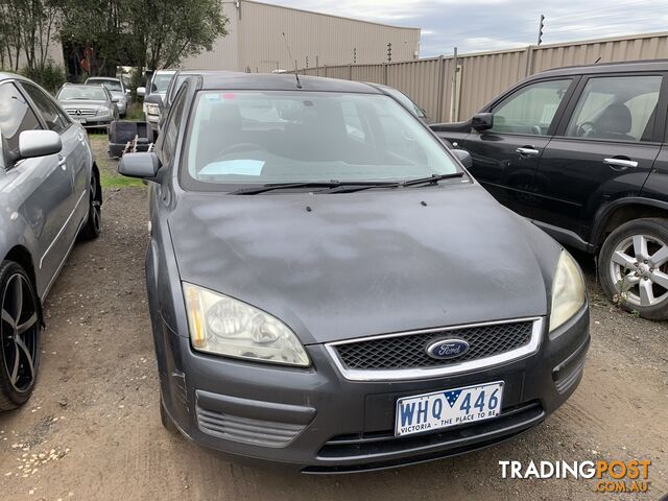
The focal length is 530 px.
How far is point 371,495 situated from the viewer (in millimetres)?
2209

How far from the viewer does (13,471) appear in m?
2.29

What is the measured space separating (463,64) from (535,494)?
1025 centimetres

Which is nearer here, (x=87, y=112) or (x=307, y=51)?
(x=87, y=112)

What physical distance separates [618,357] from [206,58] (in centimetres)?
3126

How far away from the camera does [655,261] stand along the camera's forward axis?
3715 millimetres

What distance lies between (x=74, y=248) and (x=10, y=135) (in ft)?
6.44

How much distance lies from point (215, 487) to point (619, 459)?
182 cm

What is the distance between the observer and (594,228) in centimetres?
410

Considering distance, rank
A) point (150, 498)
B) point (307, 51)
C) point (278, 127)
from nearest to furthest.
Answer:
point (150, 498) < point (278, 127) < point (307, 51)

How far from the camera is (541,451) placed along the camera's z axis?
2.49 m

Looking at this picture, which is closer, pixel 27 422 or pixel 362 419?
pixel 362 419

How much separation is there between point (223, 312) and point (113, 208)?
5368 millimetres

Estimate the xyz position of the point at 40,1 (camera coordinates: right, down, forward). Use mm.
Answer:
(-11061, -9371, 20094)

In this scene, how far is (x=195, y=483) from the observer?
224cm

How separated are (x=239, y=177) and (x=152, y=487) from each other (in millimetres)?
1498

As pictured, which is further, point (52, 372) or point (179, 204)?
point (52, 372)

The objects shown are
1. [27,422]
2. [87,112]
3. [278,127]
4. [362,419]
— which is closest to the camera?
[362,419]

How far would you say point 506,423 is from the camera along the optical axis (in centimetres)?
201

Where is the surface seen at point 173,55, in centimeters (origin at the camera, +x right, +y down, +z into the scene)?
(-670, -814, 2233)

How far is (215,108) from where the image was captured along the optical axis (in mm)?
3156

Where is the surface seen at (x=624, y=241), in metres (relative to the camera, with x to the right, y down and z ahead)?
(2.12, -0.06, 3.89)

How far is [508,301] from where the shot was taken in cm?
200
